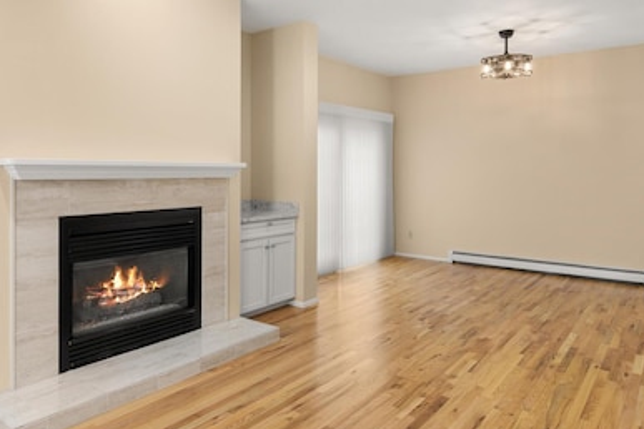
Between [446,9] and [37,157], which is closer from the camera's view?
[37,157]

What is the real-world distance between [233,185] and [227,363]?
143 centimetres

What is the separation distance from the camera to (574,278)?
20.2 feet

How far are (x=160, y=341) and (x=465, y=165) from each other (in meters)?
4.95

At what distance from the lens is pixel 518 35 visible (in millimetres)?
5194

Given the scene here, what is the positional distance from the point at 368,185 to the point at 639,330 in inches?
150

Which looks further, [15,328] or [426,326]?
[426,326]

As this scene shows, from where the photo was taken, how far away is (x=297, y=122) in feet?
15.6

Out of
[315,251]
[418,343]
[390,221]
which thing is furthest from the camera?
[390,221]

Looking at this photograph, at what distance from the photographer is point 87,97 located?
3072mm

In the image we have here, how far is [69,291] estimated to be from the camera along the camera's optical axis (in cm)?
307

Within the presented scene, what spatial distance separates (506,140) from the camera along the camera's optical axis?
21.4 ft

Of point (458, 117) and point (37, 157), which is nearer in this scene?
point (37, 157)

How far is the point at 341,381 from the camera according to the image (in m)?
3.25

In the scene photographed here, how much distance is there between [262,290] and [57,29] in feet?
9.01

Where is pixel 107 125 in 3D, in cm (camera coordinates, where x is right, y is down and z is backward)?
(-146, -61, -320)

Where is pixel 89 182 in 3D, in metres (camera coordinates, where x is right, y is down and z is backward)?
(-1.52, -0.22, -3.10)

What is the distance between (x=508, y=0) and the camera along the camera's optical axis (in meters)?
4.11

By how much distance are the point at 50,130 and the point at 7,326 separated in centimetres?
118

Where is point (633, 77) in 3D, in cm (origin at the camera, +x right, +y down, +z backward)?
(371, -165, -558)

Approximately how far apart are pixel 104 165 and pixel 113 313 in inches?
43.3

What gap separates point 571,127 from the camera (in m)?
6.04

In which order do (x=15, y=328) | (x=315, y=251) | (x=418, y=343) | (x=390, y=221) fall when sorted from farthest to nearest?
(x=390, y=221)
(x=315, y=251)
(x=418, y=343)
(x=15, y=328)
